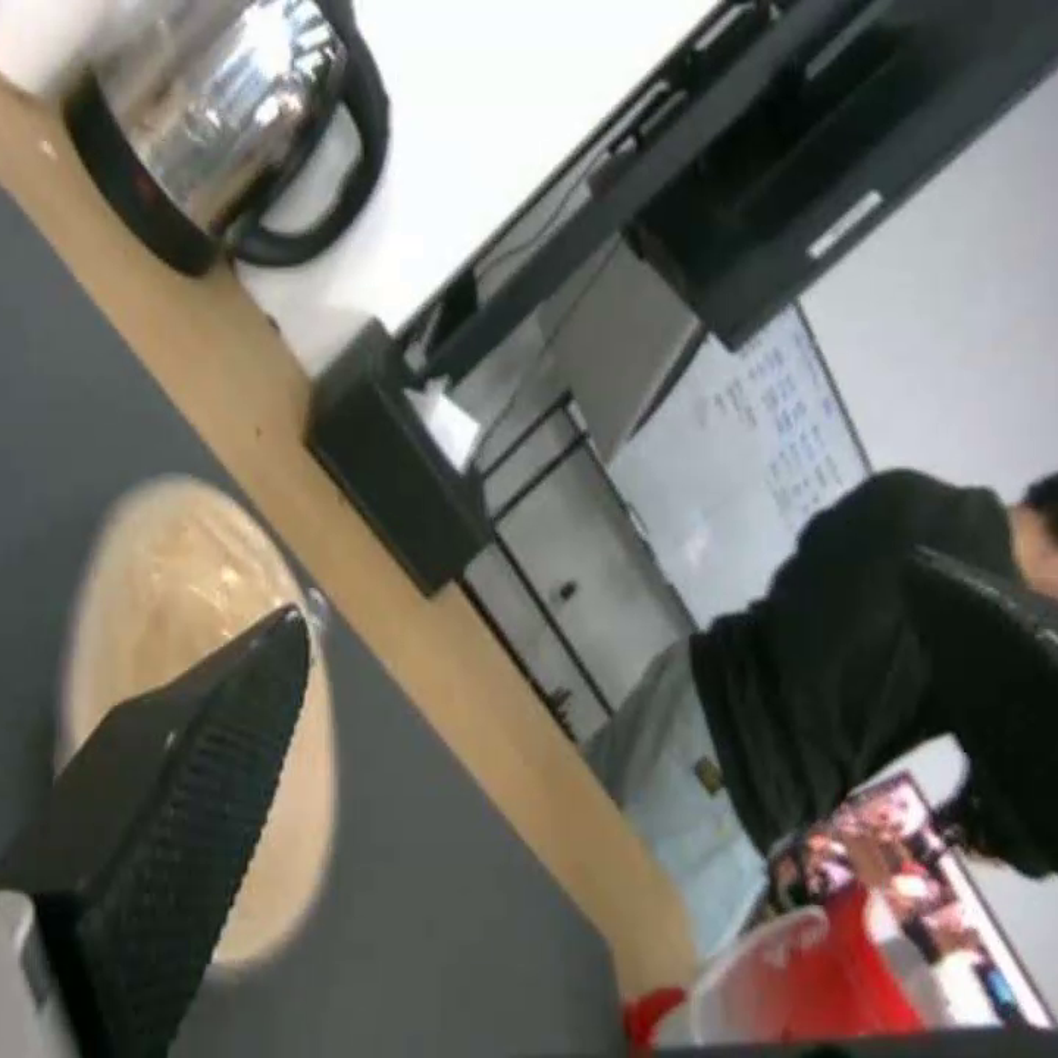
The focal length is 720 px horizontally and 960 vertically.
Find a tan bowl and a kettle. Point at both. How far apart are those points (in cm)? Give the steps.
Tan bowl: pixel (185, 570), depth ≈ 39.1 cm
Kettle: pixel (204, 105), depth ≈ 56.9 cm
Offset in the image plane ≈ 28.9 cm
Depth offset = 56.9 - 39.1 = 17.8 cm
Total distance = √(offset in the image plane² + depth offset²) = √(28.9² + 17.8²) = 33.9 cm
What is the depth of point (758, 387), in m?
2.815
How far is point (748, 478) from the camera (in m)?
2.935
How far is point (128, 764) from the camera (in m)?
0.079
